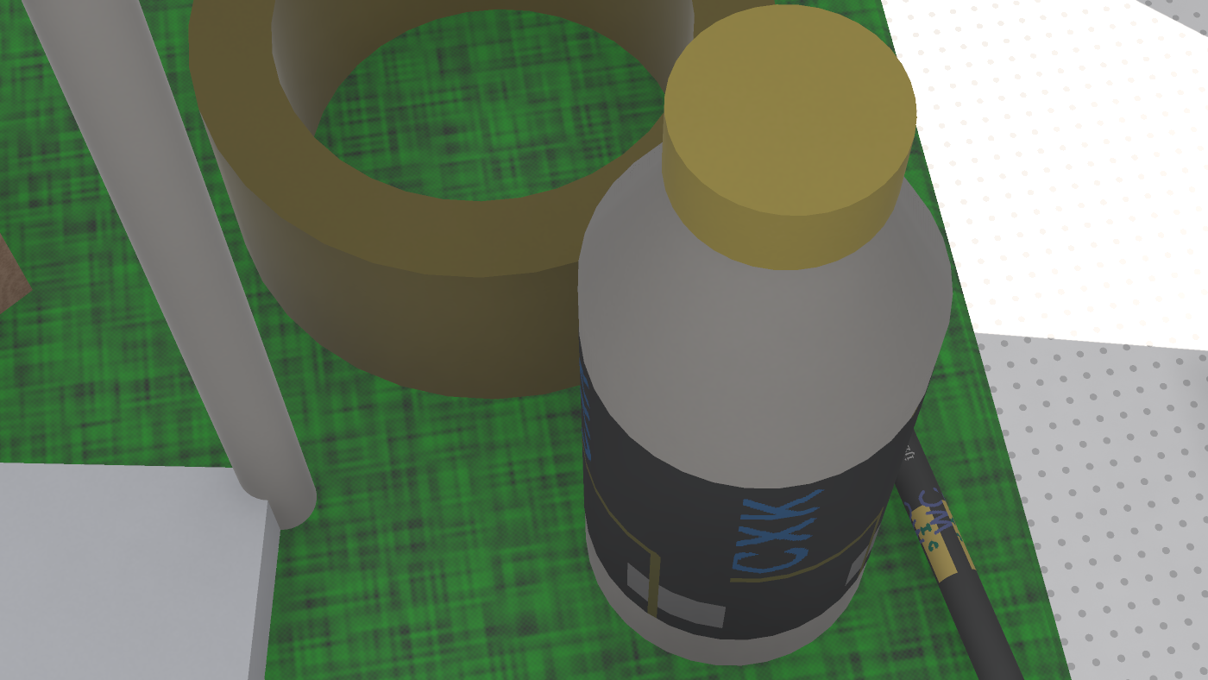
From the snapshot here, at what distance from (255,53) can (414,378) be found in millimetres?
67

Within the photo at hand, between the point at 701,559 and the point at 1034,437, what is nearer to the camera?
the point at 701,559

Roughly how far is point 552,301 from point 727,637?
65 millimetres

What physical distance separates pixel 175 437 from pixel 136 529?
0.028 meters

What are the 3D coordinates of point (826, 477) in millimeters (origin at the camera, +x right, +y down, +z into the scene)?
(31, 19, 265)

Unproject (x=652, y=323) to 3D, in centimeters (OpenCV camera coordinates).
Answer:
(0.6, -0.2, 24.8)

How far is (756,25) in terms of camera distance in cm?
23.2

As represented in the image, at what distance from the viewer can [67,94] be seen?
0.744ft

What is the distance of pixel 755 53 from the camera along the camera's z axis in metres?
0.230

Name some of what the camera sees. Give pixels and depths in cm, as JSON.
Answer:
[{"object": "bottle", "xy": [757, 337], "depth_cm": 24.1}]

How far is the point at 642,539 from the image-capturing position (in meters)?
0.298

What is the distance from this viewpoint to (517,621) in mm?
342

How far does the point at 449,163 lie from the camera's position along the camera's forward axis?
1.264 ft

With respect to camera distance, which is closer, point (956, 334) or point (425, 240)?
point (425, 240)

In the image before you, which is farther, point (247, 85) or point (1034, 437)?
point (1034, 437)

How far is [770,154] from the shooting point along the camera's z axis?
223 mm

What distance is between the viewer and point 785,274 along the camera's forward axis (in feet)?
0.770

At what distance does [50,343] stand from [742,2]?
0.483 feet
